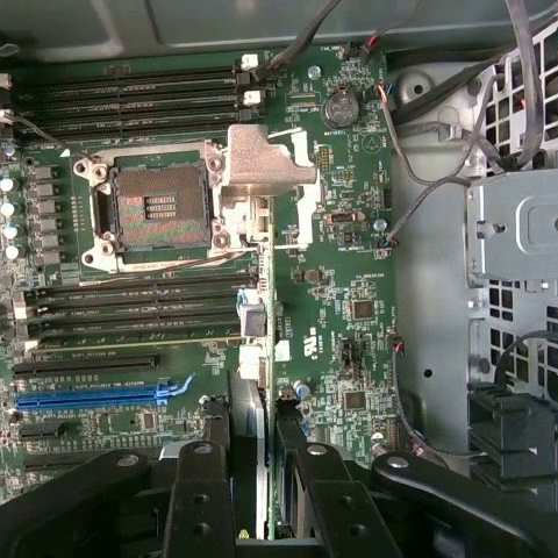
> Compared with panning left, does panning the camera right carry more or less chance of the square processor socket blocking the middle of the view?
less
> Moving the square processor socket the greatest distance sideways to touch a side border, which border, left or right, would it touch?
right
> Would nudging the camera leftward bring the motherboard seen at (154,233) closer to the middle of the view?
yes
